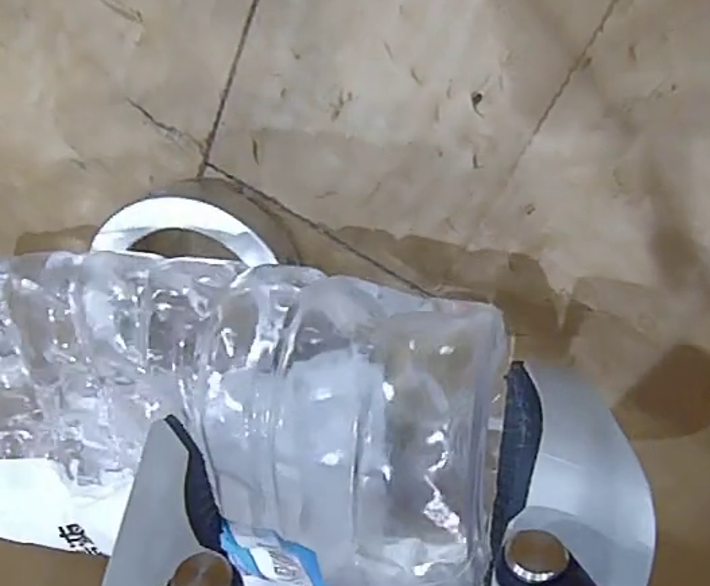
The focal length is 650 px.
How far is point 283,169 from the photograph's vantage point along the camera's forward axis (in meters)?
0.155

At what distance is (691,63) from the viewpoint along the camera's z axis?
12.0 cm

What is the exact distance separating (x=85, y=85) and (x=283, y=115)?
0.047m

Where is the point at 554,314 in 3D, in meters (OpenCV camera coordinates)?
(0.044, 0.005, 0.146)

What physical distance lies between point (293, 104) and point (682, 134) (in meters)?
0.081

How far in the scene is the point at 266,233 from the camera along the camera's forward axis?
156mm

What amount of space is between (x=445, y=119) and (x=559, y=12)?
3.0 centimetres

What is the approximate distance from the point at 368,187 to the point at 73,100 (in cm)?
7.1

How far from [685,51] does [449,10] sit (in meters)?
0.045

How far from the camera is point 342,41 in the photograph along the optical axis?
14.1 cm

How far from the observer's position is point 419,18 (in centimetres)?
13.4

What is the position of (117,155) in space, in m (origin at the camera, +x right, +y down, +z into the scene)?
(-0.056, -0.031, 0.167)

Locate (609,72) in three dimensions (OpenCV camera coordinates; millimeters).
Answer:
(48, -43, 126)

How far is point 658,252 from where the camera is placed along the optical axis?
0.439 ft

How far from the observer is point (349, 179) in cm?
15.1

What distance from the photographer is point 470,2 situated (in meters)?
0.130

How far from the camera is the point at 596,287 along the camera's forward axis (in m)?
0.141
